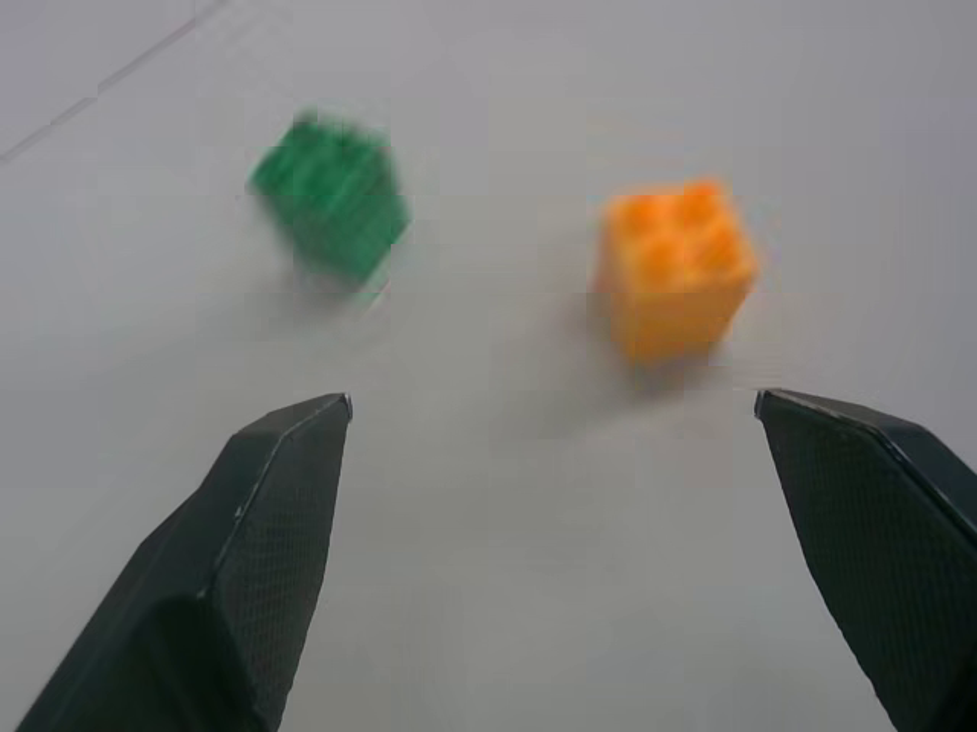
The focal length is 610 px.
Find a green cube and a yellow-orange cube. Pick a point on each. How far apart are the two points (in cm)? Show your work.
Green cube: at (327, 182), depth ≈ 17.0 cm
Yellow-orange cube: at (677, 267), depth ≈ 15.1 cm
Difference in the image plane ≈ 9.7 cm
Depth difference = 17.0 - 15.1 = 1.9 cm
Straight-line distance = √(difference in the image plane² + depth difference²) = √(9.7² + 1.9²) = 9.9 cm
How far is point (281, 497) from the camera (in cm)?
7.1
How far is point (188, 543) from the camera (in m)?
0.060
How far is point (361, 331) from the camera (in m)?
0.194
